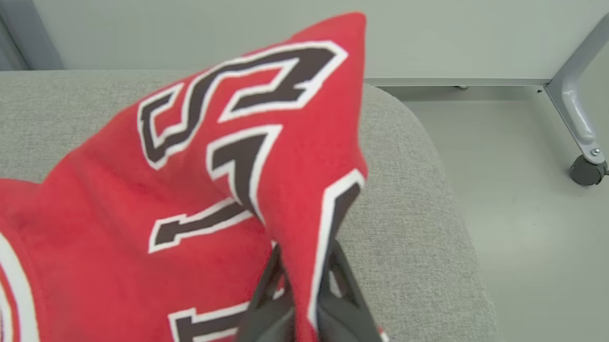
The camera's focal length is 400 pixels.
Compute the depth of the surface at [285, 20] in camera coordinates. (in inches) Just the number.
24.7

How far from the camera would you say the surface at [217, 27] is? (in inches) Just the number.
24.5

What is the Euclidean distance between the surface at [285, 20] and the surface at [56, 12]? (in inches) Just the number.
12.8

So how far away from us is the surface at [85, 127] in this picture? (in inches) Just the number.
8.8

